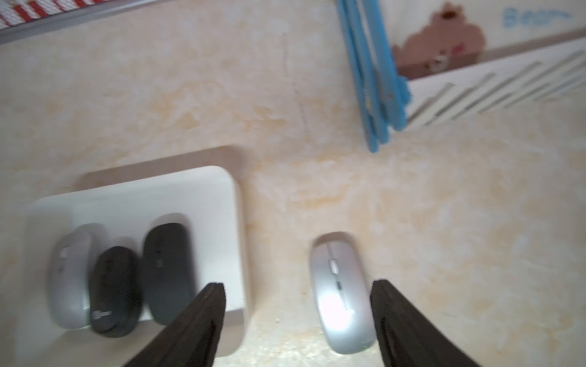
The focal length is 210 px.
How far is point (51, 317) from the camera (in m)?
0.259
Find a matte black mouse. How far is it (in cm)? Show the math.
Location: (114, 287)
Endpoints: (89, 292), (140, 291)
Size in the image = √((140 - 89)² + (292 - 291)²) = 51 px
Physical size ≈ 5.8 cm
Depth = focal length × physical size / size in the image = 210 × 5.8 / 51 = 23.9 cm
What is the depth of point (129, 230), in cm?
28.2
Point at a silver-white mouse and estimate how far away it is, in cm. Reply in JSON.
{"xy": [76, 251], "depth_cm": 26.2}
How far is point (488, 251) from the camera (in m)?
0.231
